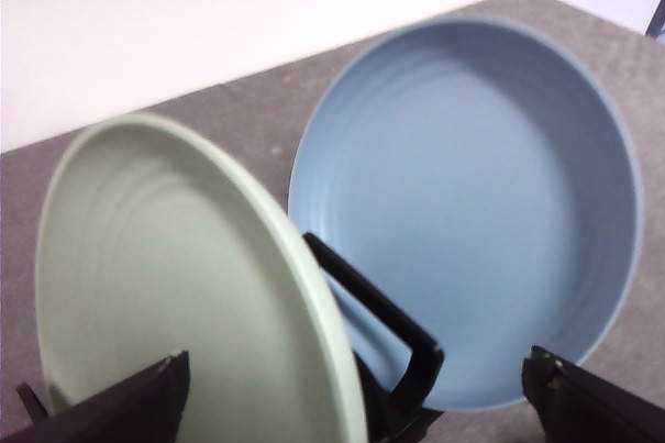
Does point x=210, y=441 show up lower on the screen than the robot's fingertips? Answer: Yes
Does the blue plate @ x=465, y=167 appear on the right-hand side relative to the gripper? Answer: Yes
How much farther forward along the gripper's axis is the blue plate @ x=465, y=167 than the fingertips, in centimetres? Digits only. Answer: 16.1
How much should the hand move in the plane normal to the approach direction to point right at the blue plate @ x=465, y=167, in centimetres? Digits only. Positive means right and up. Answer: 5.8, 2.6
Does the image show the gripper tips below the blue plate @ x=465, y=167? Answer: Yes
